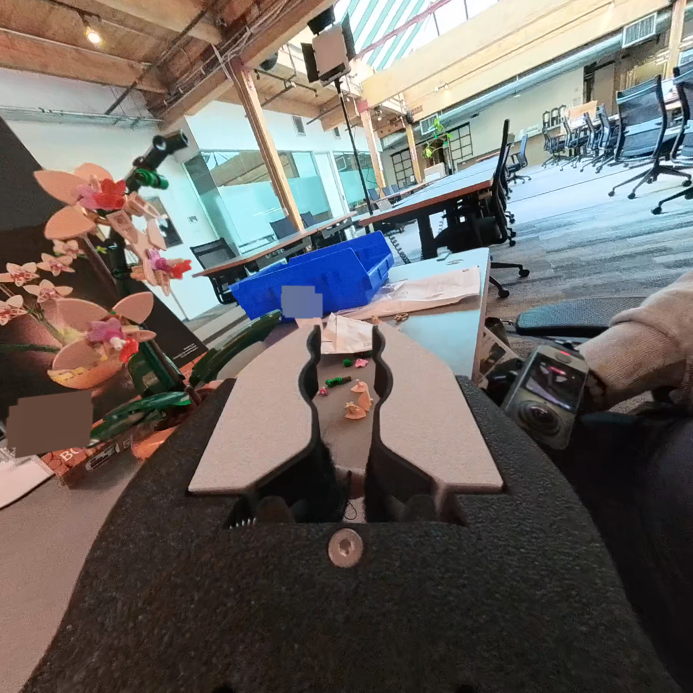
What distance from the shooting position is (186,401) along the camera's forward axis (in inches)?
7.88

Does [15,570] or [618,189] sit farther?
[618,189]

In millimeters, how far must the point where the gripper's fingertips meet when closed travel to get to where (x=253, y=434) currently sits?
80

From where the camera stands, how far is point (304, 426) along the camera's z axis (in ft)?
0.254

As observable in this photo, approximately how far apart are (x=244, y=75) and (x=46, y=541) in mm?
5464

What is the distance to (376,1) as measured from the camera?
454.2 centimetres

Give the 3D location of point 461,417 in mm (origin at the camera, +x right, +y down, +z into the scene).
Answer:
(31, 19, 79)

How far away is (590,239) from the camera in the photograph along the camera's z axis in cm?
242.2

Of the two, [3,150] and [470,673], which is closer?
[470,673]

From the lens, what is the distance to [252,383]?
0.092 meters

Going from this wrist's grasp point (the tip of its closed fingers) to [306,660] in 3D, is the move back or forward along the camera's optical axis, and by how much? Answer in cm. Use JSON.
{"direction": "back", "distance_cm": 10.5}

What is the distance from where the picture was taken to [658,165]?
2961 millimetres

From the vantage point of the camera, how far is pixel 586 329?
0.379 meters

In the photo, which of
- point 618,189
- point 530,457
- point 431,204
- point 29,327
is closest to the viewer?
point 530,457

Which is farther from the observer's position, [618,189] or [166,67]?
[166,67]

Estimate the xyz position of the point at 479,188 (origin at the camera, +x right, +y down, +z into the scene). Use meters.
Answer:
(0.680, -0.809, 1.487)

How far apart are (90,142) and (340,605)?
6.054 meters

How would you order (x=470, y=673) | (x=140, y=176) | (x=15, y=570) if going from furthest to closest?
(x=15, y=570), (x=140, y=176), (x=470, y=673)

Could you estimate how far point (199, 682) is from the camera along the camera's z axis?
0.037 meters

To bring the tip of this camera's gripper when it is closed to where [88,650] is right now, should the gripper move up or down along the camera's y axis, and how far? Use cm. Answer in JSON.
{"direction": "down", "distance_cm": 5.3}

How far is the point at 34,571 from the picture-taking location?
8.61 inches

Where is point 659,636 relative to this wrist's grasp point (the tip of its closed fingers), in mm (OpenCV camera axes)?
(183, 179, 26)

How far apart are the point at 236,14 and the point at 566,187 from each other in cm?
525.1

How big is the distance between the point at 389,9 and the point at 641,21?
3.930m

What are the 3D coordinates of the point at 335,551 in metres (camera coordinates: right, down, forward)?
(-0.002, 0.036, 0.051)

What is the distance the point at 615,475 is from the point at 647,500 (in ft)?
0.167

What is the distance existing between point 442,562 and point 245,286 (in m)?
0.585
